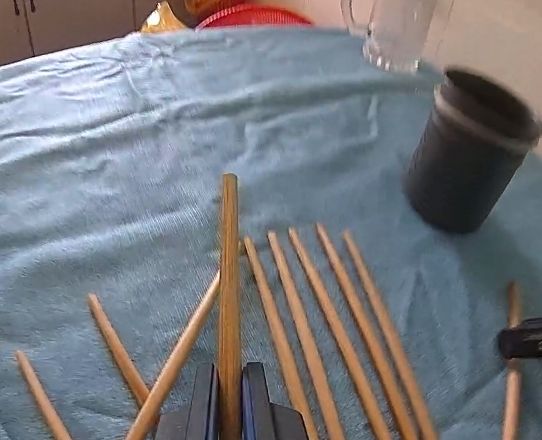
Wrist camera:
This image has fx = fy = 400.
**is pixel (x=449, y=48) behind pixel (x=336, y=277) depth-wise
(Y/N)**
Y.

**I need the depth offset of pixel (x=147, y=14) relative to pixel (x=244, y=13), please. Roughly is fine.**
370 millimeters.

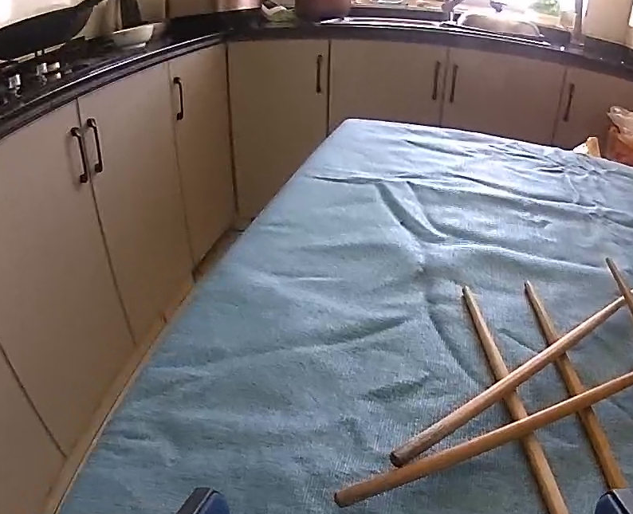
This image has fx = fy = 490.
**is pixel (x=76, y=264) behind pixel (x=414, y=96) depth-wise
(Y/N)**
N.

